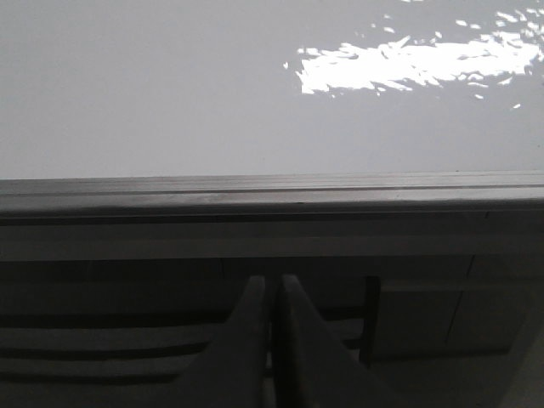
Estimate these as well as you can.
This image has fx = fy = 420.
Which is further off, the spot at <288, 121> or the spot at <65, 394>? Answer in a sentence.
Of the pair the spot at <288, 121> and the spot at <65, 394>, the one farther out is the spot at <65, 394>.

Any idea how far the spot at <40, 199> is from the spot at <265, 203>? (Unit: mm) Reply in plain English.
Straight-line distance, the spot at <40, 199> to the spot at <265, 203>: 129 mm.

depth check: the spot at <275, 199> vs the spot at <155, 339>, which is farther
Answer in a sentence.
Of the spot at <275, 199> and the spot at <155, 339>, the one farther from the camera is the spot at <155, 339>.

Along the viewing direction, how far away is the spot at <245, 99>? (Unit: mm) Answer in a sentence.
Looking through the camera, the spot at <245, 99> is about 257 mm away.

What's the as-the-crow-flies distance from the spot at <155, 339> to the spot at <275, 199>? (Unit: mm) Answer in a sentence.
The vector from the spot at <155, 339> to the spot at <275, 199> has a length of 218 mm.

